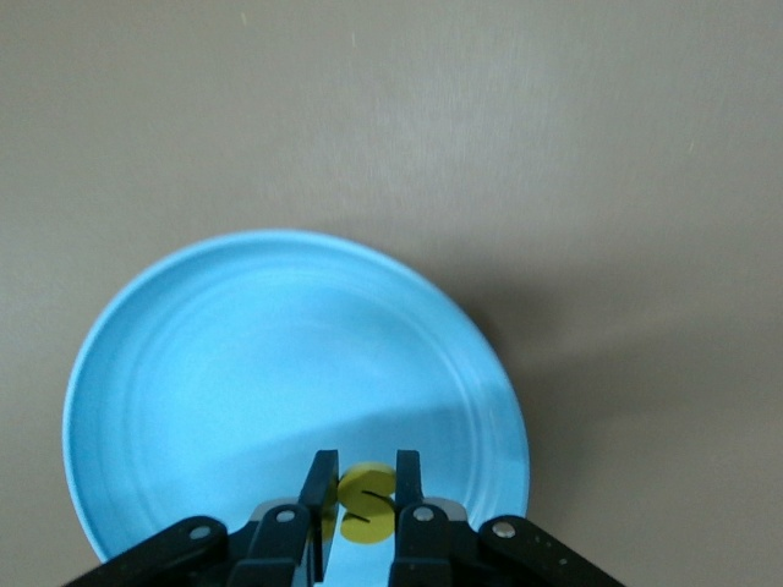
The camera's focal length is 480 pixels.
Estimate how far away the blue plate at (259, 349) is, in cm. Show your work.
Actual span ≈ 18.1 cm
Opposite edges: (65, 406), (499, 365)
Span in pixels = sqrt((499 - 65)^2 + (406 - 365)^2) = 436 px
Depth = focal length * actual span / span in pixels = 480 * 18.1 / 436 = 19.9 cm
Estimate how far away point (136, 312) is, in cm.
20.0
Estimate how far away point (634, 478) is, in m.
0.20
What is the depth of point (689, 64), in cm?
18.0
